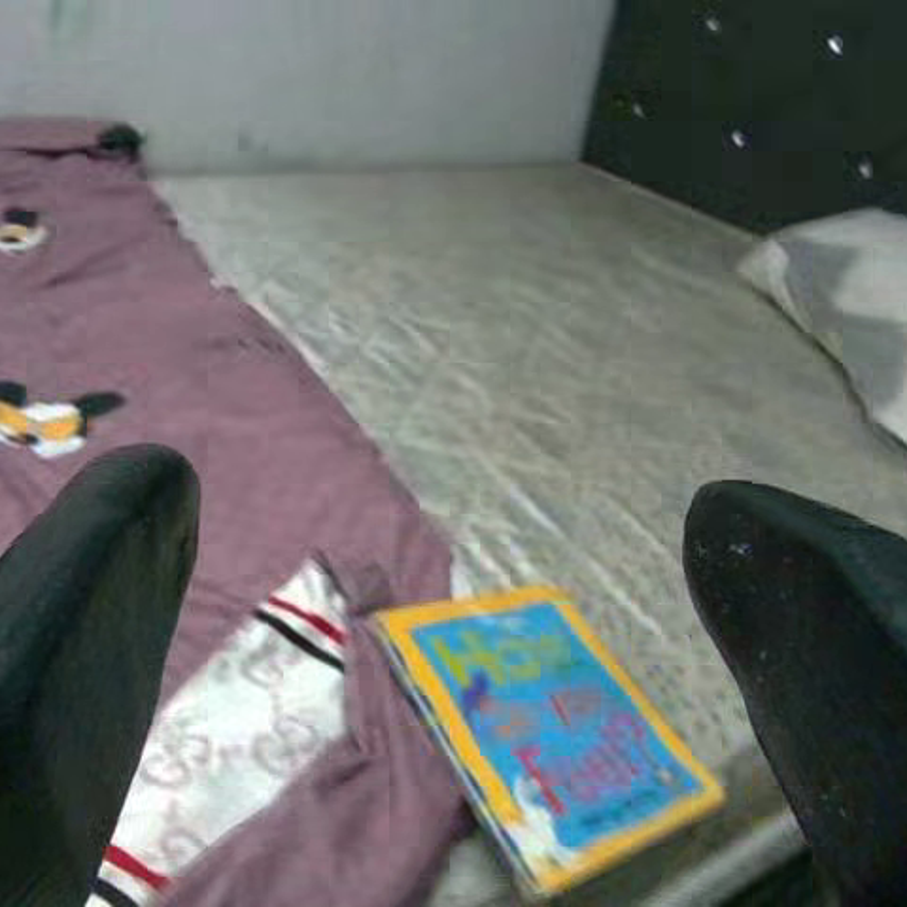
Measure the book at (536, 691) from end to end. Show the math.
Real span ≈ 18.2 cm
Endpoints: (481, 596), (630, 855)
Apparent span = √((630 − 481)² + (855 − 596)²) = 299 px
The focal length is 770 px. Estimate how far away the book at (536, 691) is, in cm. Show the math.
Depth = focal length × real span ÷ apparent span = 770 × 18.2 ÷ 299 = 46.9 cm
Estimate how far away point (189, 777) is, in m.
0.392
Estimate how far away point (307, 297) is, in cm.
101.3
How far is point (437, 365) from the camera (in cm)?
89.6
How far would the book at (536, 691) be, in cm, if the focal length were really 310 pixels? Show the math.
Depth = focal length × real span ÷ apparent span = 310 × 18.2 ÷ 299 = 18.9 cm
